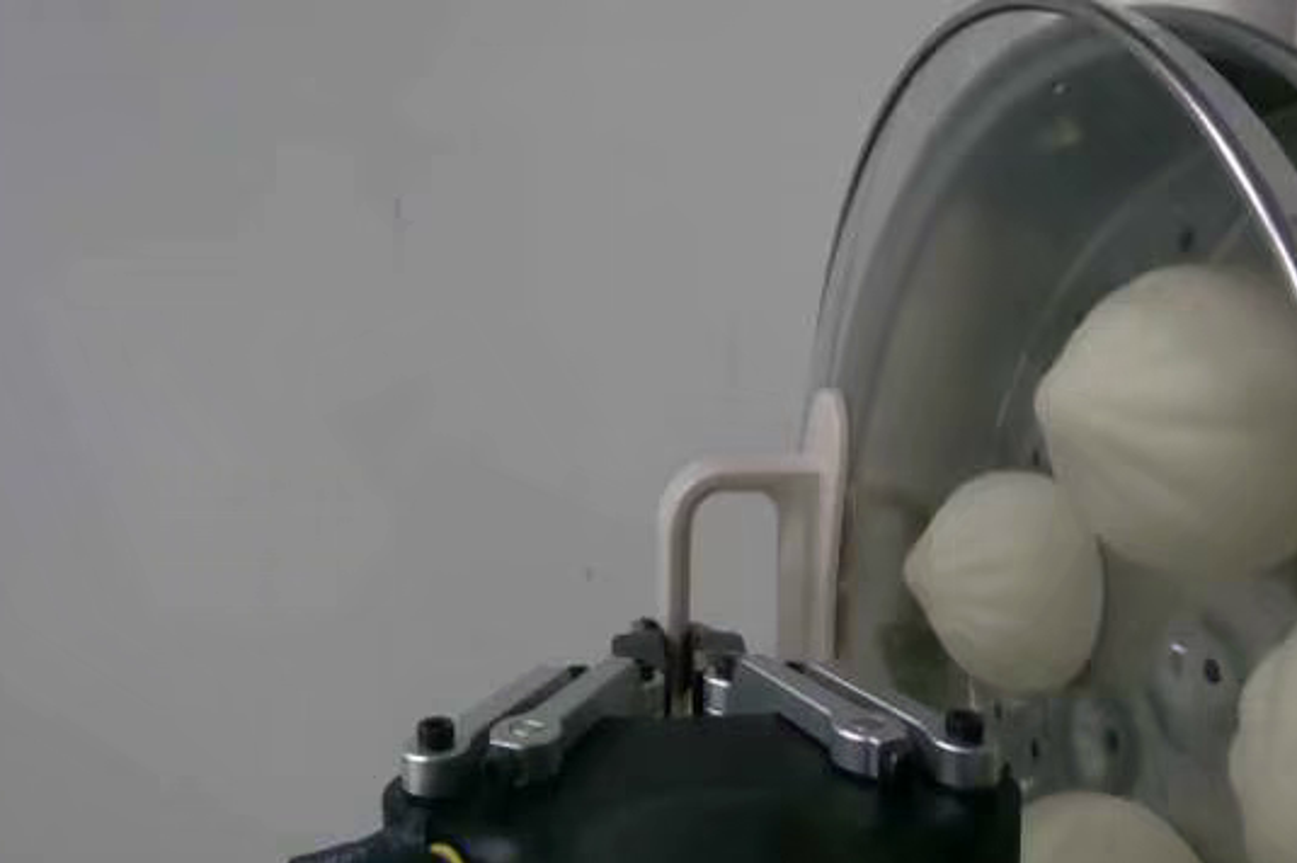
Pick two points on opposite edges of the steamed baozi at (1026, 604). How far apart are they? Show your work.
True span: about 7.2 cm
Opposite edges: (953, 494), (1074, 676)
Span in the image = sqrt((1074 - 953)^2 + (676 - 494)^2) = 219 px
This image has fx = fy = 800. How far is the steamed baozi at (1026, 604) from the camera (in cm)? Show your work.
Depth = focal length * true span / span in the image = 800 * 7.2 / 219 = 26.3 cm
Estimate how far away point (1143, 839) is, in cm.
22.8
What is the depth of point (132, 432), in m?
0.522
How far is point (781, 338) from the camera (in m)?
0.511
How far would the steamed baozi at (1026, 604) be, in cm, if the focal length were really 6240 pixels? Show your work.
Depth = focal length * true span / span in the image = 6240 * 7.2 / 219 = 205.2 cm
